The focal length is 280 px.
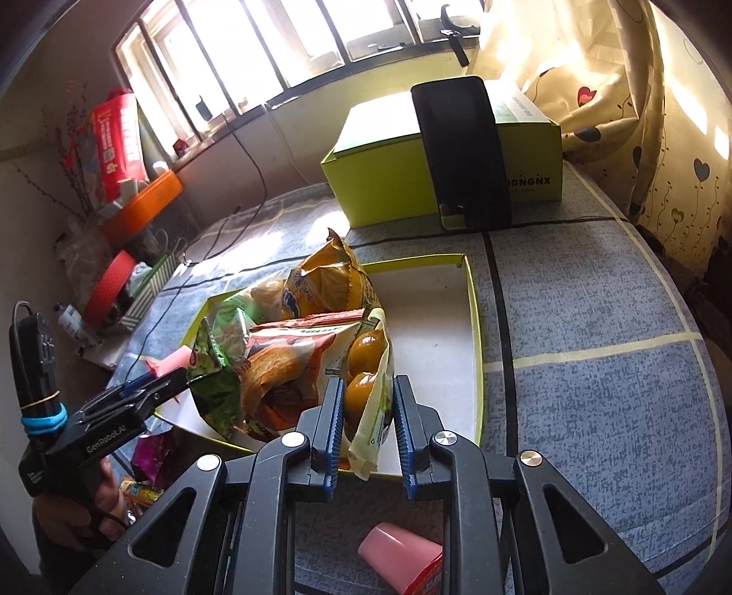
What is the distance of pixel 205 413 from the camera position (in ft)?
0.583

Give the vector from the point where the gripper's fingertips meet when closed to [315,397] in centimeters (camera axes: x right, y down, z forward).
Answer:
(-2.7, 0.8, 1.1)

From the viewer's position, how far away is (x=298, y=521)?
0.135 m

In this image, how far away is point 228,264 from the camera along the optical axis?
0.417m

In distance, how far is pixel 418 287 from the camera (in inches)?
8.66

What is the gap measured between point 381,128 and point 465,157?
104 mm

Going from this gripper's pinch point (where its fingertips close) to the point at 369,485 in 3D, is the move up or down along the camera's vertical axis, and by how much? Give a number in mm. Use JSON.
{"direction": "down", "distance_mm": 64}

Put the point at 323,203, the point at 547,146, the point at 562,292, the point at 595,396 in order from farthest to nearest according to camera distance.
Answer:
the point at 323,203, the point at 547,146, the point at 562,292, the point at 595,396

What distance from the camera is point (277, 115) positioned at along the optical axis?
1.528 ft

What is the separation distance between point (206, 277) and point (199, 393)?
1.004ft

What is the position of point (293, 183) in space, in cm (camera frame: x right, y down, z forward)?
(-16.5, -29.1, 57.9)

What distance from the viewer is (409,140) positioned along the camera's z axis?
0.245 m

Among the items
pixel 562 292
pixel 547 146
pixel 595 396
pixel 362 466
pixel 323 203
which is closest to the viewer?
pixel 362 466

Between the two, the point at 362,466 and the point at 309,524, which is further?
the point at 309,524

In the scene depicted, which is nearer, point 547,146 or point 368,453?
point 368,453

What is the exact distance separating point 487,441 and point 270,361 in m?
0.127

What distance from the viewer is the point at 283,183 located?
1.914 feet

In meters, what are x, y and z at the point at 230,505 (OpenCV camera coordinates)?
(-0.038, 0.055, 0.059)

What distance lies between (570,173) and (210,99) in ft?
2.489

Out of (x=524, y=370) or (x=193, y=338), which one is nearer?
(x=524, y=370)

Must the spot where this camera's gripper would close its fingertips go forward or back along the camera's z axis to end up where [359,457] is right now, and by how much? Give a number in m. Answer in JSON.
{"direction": "back", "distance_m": 0.041}

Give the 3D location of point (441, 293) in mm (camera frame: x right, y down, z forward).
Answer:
(59, -14, 214)

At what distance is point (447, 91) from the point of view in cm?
19.9

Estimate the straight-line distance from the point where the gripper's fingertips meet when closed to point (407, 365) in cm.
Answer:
6.3

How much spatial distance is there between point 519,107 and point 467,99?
0.079 metres

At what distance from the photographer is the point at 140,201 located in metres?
0.477

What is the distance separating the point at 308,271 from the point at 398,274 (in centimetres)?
7.2
